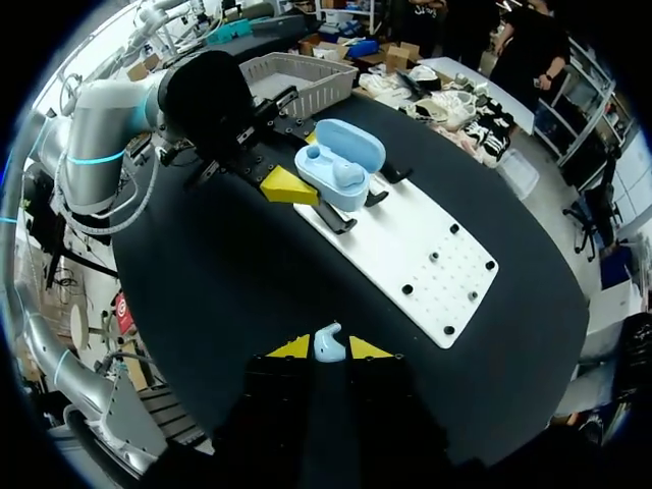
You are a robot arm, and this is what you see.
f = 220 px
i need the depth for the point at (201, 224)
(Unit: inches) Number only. 12.4
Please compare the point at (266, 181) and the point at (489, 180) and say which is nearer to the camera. point at (266, 181)
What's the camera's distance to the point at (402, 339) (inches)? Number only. 9.7
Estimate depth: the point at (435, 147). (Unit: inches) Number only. 13.7
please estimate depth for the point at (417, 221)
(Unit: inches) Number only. 11.4
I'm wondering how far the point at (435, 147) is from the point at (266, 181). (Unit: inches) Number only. 14.5
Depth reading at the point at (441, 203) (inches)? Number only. 12.0
